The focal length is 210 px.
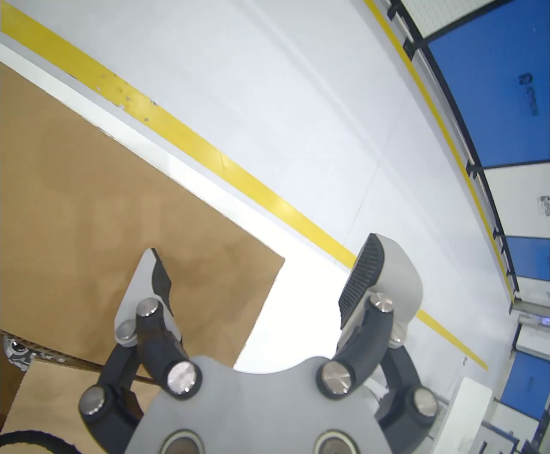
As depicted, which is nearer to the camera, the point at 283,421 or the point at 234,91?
the point at 283,421

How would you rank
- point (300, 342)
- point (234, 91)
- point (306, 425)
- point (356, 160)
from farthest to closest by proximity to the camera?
1. point (356, 160)
2. point (234, 91)
3. point (300, 342)
4. point (306, 425)

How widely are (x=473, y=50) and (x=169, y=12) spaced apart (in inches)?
78.01

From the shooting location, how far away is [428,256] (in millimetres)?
1796

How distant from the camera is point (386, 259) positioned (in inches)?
3.26

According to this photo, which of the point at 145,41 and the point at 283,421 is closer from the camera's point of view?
the point at 283,421

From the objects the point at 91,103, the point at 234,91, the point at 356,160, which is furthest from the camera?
the point at 356,160

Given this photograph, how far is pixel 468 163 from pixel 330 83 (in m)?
2.004

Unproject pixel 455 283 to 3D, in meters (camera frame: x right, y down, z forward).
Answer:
(2.012, 0.592, 2.131)

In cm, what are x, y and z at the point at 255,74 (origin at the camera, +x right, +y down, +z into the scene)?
(-6.3, -71.2, 92.9)

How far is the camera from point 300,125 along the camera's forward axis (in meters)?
1.067

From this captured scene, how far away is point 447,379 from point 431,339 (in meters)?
0.913

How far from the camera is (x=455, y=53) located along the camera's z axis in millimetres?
1360

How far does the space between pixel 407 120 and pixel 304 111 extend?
1010mm

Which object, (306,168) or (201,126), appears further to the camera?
(306,168)

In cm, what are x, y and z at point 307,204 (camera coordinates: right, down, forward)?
(20.5, -11.8, 111.9)

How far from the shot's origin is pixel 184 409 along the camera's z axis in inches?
2.06

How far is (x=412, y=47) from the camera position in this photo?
4.815 ft

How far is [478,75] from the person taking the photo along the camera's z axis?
1.379 metres

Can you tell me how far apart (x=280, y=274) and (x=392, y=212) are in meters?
1.462

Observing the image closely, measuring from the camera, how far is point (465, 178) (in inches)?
81.32

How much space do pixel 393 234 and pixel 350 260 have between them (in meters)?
0.488

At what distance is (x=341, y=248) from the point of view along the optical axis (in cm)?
126.5
